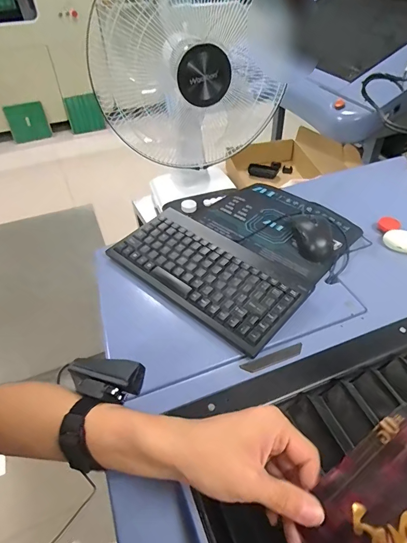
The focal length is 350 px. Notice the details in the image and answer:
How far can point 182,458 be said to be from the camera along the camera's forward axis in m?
0.262

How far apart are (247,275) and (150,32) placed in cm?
69.3

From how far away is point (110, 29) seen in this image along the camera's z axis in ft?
2.531

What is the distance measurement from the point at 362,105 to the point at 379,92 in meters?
0.089

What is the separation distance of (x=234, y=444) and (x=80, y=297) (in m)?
0.686

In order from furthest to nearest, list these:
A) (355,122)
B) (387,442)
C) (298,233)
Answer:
1. (355,122)
2. (298,233)
3. (387,442)

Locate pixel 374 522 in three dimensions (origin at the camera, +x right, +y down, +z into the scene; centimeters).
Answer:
(11.2, 16.4, 22.6)

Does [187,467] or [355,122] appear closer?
[187,467]

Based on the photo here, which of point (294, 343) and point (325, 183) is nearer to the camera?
point (294, 343)

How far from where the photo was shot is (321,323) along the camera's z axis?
47.7 centimetres

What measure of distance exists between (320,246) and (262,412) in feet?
1.170

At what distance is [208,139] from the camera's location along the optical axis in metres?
1.024

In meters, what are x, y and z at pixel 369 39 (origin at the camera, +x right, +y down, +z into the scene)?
(0.708, -0.987, 1.517)

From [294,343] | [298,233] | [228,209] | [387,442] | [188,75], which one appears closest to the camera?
[387,442]

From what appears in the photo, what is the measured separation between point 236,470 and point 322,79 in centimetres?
152.5

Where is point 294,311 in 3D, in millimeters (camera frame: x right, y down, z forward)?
(123, 55, 477)

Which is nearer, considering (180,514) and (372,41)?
(180,514)

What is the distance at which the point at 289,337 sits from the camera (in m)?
0.460

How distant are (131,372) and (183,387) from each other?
0.101 metres

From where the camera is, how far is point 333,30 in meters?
1.533

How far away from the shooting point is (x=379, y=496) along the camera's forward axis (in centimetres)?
22.9

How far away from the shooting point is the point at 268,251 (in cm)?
59.1

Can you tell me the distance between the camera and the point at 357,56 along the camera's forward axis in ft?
5.073
